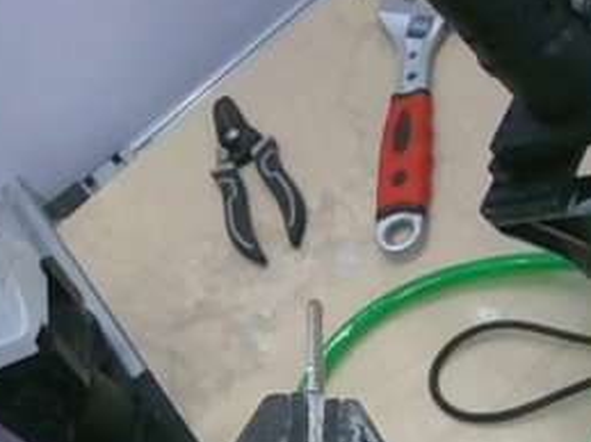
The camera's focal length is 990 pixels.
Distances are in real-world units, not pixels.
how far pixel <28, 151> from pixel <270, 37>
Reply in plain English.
My estimate is 22.6 centimeters.
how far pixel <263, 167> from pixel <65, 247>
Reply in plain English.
My estimate is 18.1 centimeters.
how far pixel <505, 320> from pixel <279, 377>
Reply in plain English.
My estimate is 15.4 centimeters.
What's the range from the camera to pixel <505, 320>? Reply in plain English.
Its depth is about 57.0 centimeters.
